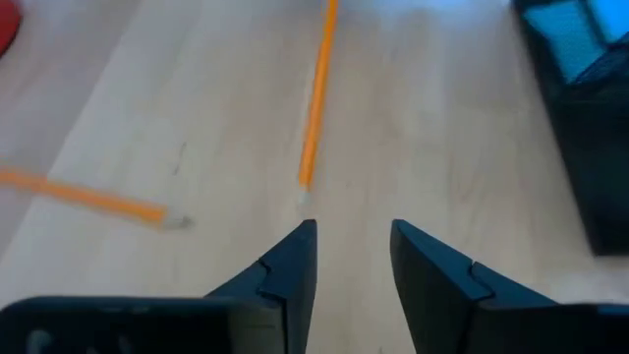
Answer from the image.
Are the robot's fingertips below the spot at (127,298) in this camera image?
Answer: no
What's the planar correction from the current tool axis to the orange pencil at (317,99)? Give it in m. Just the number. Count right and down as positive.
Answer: [-0.010, -0.032]
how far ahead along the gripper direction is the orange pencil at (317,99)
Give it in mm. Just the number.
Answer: 128
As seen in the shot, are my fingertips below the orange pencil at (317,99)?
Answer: yes
